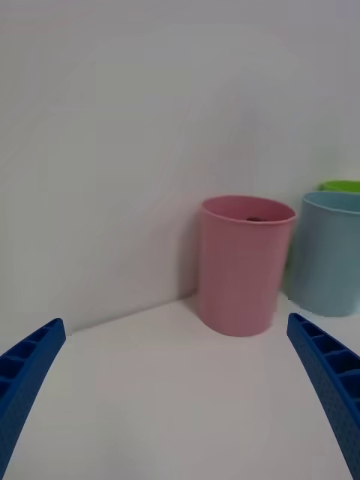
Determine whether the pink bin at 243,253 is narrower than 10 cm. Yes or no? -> no
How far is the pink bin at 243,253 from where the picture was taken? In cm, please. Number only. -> 46.5
